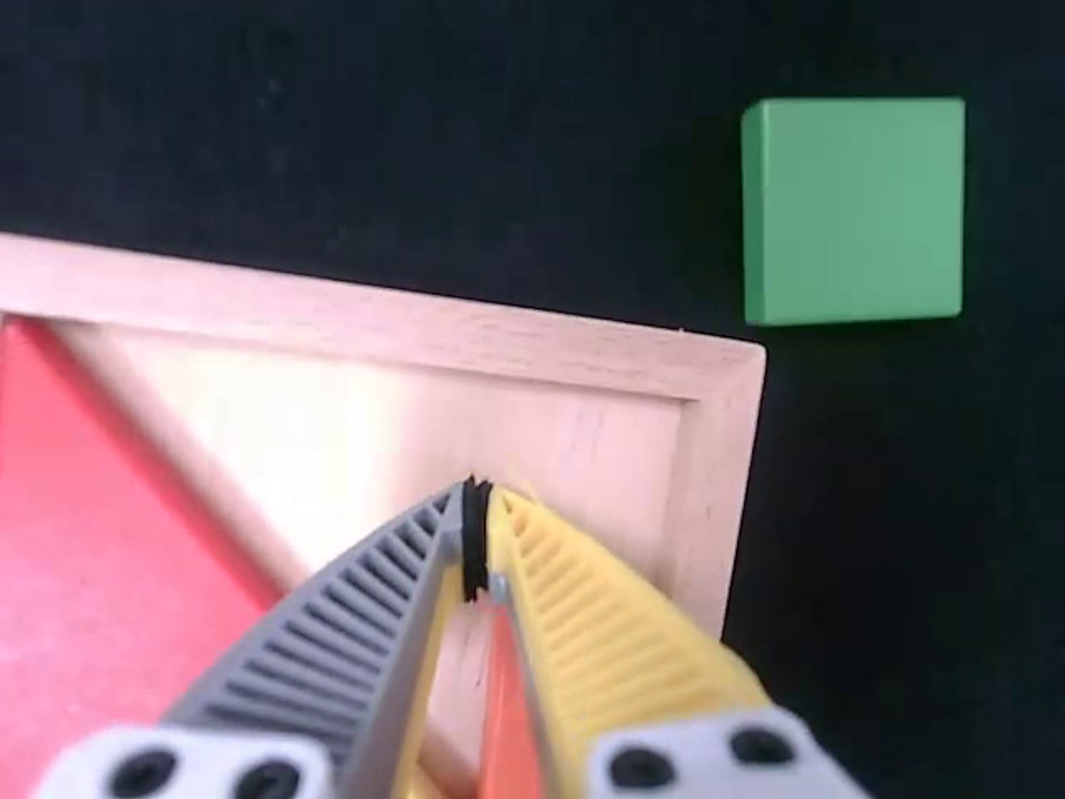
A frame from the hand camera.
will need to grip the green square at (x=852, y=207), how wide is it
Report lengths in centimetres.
Approximately 3.6 cm

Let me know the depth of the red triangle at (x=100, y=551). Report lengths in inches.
Approximately 4.9 in

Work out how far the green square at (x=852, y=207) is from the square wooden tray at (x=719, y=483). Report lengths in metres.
Approximately 0.051 m

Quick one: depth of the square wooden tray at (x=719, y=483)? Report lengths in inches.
Approximately 5.3 in

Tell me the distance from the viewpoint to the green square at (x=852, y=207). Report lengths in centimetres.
Approximately 12.4 cm

